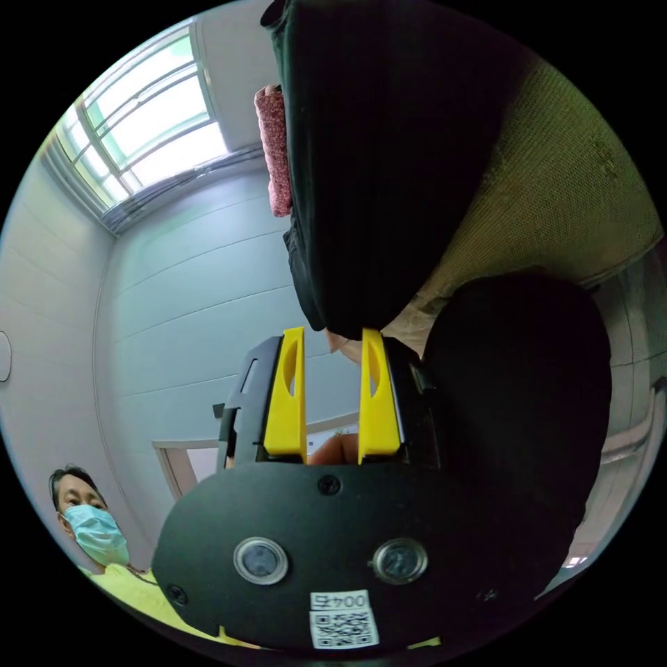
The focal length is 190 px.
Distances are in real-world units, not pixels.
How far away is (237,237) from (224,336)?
2.773 ft

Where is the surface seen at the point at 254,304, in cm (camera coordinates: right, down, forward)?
(-57.0, -24.2, 129.7)

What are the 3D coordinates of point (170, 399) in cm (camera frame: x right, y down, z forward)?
(-122.1, 44.6, 109.6)

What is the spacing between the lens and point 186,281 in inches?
51.11

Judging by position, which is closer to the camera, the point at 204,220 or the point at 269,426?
the point at 269,426

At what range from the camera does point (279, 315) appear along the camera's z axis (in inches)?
51.13

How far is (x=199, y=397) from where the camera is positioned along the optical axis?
3.723 feet

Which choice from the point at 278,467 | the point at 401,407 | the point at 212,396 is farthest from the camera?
the point at 212,396

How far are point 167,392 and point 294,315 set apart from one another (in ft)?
3.762

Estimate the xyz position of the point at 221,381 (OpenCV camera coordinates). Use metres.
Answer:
(-0.772, 0.287, 1.181)

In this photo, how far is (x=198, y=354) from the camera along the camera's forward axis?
1.196m

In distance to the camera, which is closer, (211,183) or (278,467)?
(278,467)

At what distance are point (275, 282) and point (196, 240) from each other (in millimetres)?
973

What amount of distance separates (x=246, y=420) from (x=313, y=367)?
1.224m

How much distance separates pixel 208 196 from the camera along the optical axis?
1471 millimetres

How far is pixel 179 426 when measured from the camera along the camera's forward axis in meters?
1.058

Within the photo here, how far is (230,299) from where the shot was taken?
4.238ft

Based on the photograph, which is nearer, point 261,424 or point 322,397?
point 261,424

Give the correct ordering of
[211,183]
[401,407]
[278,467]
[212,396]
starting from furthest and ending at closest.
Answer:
1. [211,183]
2. [212,396]
3. [401,407]
4. [278,467]

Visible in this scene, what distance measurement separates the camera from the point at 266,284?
132.9cm

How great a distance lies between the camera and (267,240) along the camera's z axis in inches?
54.96

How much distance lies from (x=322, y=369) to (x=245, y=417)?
48.28 inches

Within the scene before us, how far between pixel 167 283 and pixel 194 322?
1.788ft
